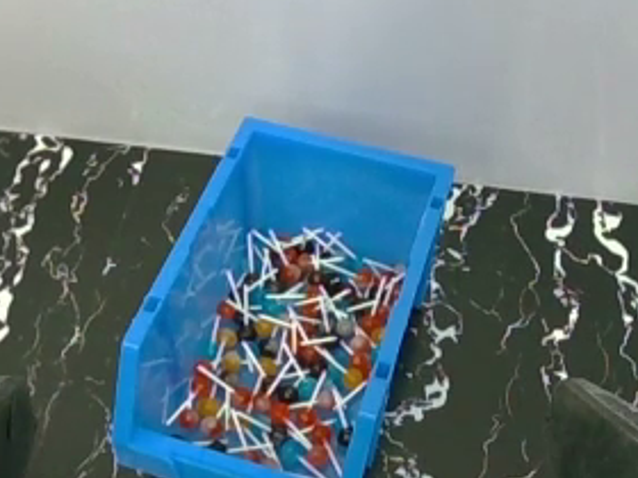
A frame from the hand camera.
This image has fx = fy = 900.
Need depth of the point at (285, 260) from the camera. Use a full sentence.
The point at (285, 260) has a depth from the camera of 67.0 cm.
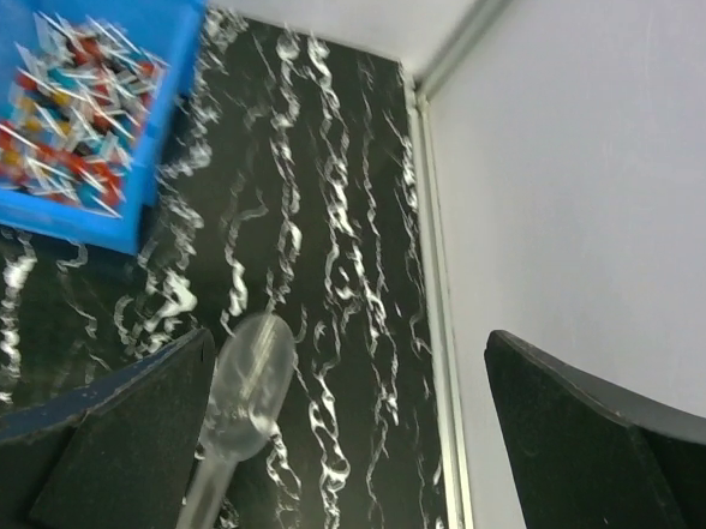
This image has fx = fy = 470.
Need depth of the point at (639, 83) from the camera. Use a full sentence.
The point at (639, 83) has a depth from the camera of 36.0 cm.
